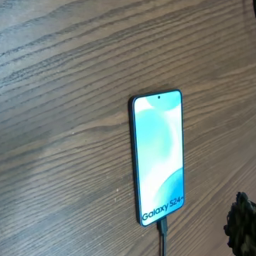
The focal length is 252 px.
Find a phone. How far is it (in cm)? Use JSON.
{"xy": [158, 156], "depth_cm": 29.6}
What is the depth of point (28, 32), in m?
0.204
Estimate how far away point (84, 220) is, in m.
0.259
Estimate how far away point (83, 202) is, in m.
0.255
